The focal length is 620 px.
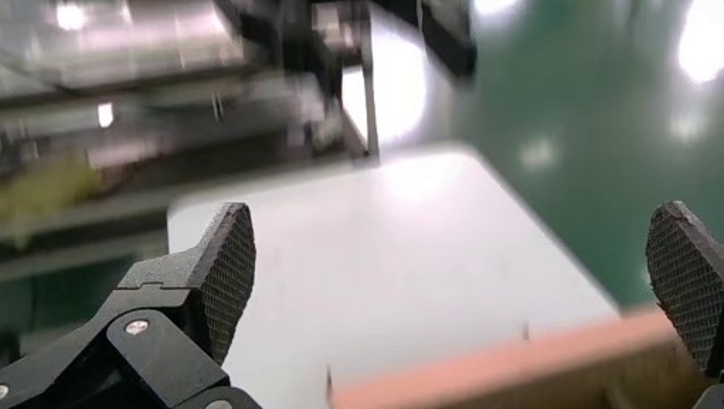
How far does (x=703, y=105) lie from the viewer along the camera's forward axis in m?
2.850

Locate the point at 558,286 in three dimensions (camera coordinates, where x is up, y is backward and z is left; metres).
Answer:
(-0.119, -0.884, -0.287)

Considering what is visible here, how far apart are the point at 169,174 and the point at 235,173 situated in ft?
0.597

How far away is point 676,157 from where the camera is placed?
2519mm

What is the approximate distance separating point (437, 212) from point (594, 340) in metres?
0.610

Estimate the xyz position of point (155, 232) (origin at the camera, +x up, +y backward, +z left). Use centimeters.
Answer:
(-7.1, -161.8, 52.3)

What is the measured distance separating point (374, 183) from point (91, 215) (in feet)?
2.654

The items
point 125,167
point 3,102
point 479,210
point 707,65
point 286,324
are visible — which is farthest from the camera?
point 707,65

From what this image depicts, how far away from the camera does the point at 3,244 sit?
5.181 ft

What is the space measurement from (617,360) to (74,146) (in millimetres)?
1795

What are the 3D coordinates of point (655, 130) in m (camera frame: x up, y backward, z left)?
(0.334, -2.699, -1.330)

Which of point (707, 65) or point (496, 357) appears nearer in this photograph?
point (496, 357)

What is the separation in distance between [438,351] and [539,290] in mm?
186

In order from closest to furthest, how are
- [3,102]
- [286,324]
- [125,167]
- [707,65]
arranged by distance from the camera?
1. [286,324]
2. [3,102]
3. [125,167]
4. [707,65]

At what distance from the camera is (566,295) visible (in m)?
0.868

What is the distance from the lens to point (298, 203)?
3.604ft

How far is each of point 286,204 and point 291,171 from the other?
0.619 meters

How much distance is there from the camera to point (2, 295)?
81.23 inches

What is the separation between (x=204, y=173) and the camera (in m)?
1.737

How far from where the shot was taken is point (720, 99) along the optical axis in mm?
2887

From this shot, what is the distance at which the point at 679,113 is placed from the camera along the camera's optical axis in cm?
280.4

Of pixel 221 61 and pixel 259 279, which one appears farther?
pixel 221 61

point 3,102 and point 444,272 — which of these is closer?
point 444,272
